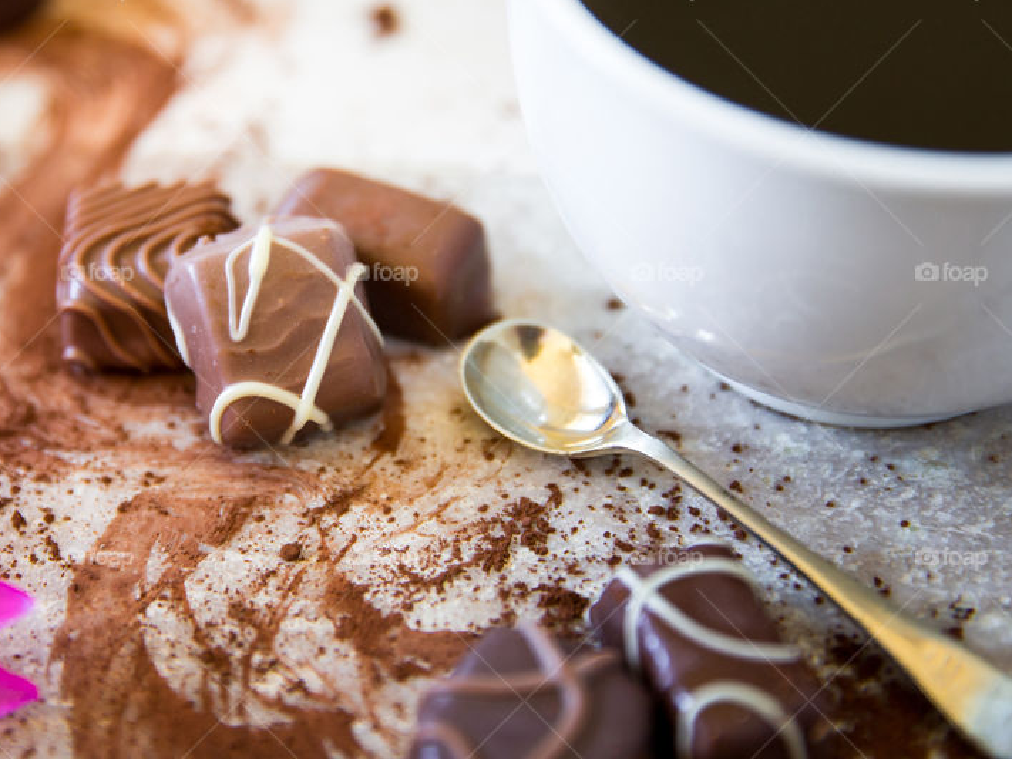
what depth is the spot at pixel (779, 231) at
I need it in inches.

I'd estimate 8.5 inches.

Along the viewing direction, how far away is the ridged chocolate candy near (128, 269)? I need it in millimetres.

It's roughly 269 millimetres from the lens.

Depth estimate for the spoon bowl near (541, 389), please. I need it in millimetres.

Depth: 265 millimetres.

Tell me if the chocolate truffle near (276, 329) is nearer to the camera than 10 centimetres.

nope

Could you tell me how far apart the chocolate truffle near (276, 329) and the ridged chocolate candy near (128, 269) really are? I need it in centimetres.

That's roughly 2.7 centimetres.

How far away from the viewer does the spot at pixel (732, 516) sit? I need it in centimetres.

24.5 centimetres or so.

